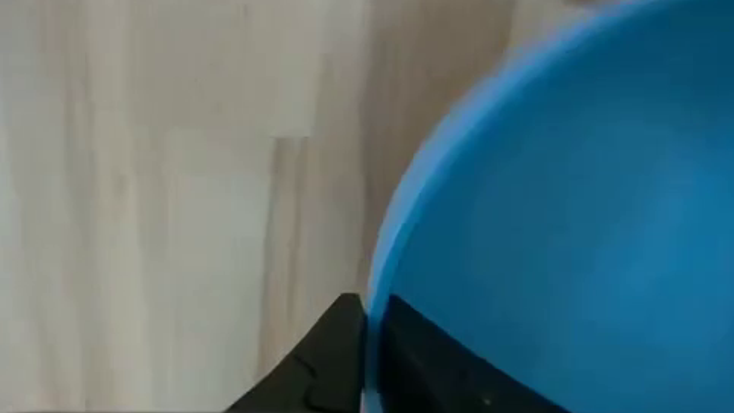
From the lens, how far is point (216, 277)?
0.536 ft

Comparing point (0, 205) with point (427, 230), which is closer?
point (427, 230)

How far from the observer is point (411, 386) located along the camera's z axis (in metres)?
0.072

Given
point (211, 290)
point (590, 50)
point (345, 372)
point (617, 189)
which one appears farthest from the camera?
point (211, 290)

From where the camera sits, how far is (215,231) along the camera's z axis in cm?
15.8

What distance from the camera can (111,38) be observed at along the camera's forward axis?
13.3 cm

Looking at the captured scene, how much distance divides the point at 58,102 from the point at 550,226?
5.49 inches

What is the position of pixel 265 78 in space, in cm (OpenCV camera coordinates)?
(-3.0, -3.7, 14.4)

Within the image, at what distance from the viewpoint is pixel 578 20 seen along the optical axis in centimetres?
15.4

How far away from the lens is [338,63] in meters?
0.146

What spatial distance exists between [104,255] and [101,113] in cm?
4.6

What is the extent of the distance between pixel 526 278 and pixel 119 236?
0.404 ft

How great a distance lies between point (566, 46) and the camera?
4.17 inches

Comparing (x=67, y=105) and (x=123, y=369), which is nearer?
(x=67, y=105)

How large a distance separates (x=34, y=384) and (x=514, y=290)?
168mm

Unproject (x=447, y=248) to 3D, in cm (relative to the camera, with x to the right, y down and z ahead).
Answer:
(1.9, 1.0, 11.9)

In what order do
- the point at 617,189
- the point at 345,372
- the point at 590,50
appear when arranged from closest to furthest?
the point at 345,372 → the point at 590,50 → the point at 617,189

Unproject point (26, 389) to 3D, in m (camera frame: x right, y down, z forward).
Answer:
(-0.124, 0.066, 0.166)

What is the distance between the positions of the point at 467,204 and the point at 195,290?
0.323ft

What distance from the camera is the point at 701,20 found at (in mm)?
109

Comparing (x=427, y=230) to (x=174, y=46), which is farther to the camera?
(x=174, y=46)

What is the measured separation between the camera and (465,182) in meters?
0.116

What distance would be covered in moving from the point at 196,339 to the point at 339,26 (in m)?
0.116
